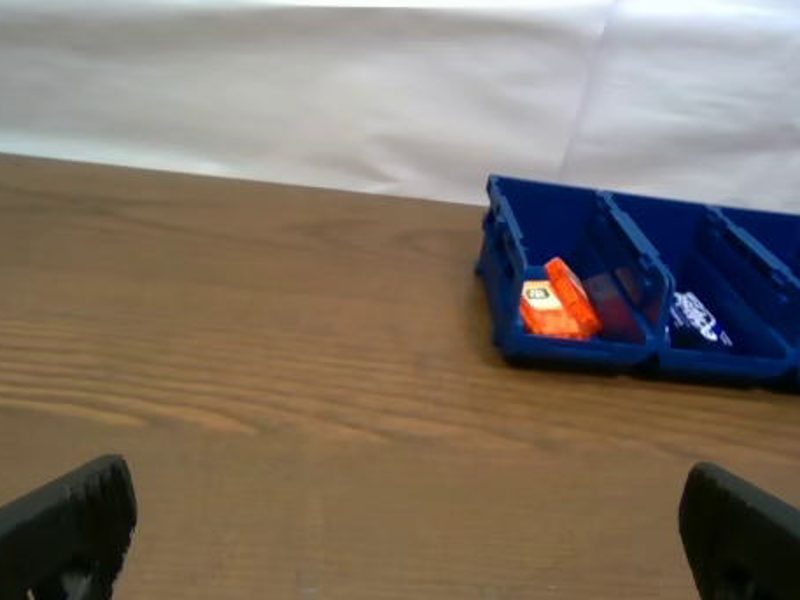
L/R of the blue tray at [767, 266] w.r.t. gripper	Right.
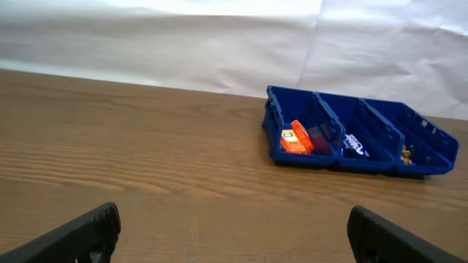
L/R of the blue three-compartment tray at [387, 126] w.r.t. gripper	Right.
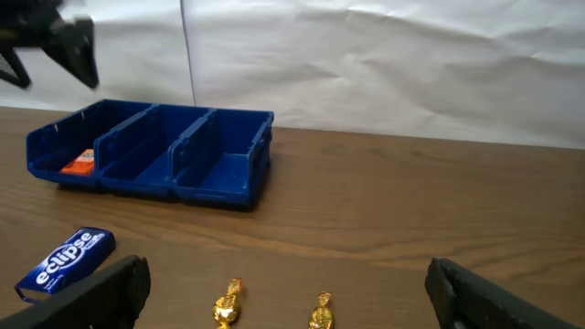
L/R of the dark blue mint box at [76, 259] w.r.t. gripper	Left.
